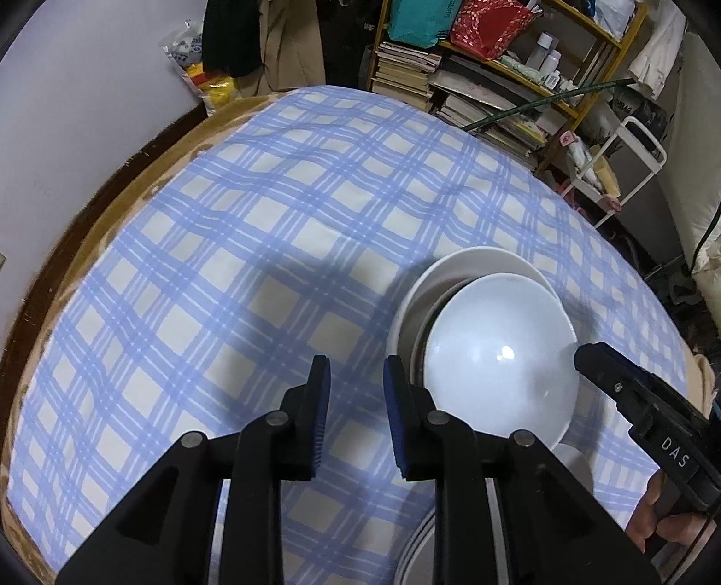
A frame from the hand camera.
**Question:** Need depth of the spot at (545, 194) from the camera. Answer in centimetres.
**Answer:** 30.8 cm

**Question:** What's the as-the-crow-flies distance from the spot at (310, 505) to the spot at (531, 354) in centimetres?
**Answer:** 17.6 cm

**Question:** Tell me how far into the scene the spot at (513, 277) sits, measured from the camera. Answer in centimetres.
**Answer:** 14.9 cm

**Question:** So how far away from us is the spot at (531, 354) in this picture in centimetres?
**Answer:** 15.9 cm

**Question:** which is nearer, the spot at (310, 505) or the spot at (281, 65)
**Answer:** the spot at (310, 505)

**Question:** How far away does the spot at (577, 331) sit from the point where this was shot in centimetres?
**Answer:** 22.6 cm

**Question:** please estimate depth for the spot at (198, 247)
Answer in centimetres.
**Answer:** 20.4 cm

